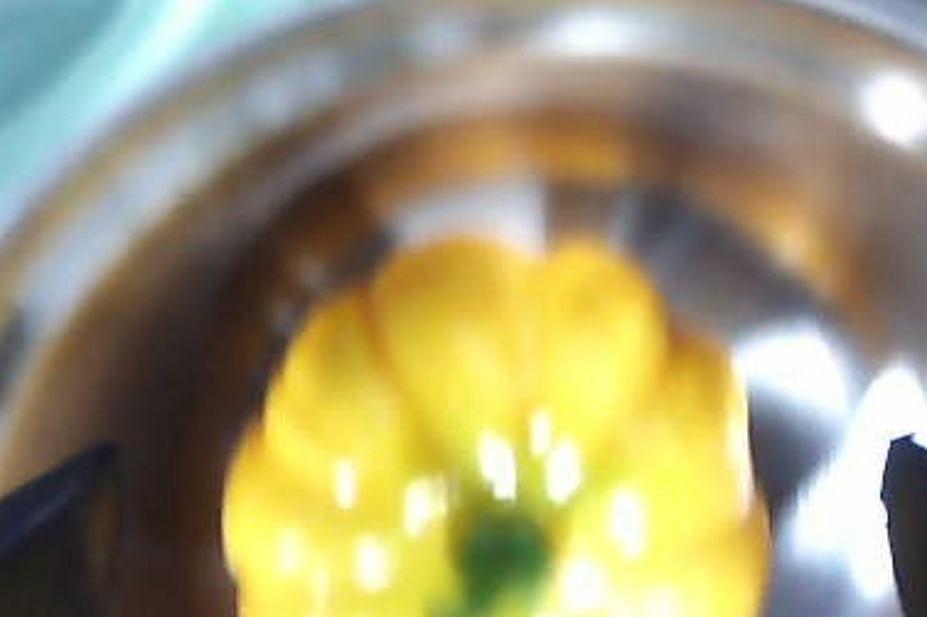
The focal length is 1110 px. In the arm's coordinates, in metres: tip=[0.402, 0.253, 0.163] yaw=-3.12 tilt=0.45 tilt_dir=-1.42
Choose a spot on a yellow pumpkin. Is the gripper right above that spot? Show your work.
Yellow pumpkin: at (497, 510)
Where the gripper would land: (517, 451)
Error right in the picture ≈ -0.003 m
Error up in the picture ≈ -0.008 m
Picture right, in the arm's axes = (cos(yaw), sin(yaw)) = (cos(-3.12), sin(-3.12)) = (-1.000, -0.022)
Picture up, in the arm's axes = (-sin(yaw), cos(yaw)) = (0.022, -1.000)
Move = error right × picture right + error up × picture up = -0.003 × (-1.000, -0.022) + (-0.008) × (0.022, -1.000) = (0.003, 0.008) m
Goal = tip + move = (0.402, 0.253) + (0.003, 0.008) = (0.405, 0.261) m
Length of the move = √(0.003² + 0.008²) = 0.009 m
Lined up (within 0.02 m)? 0.009 < 0.02, so yes
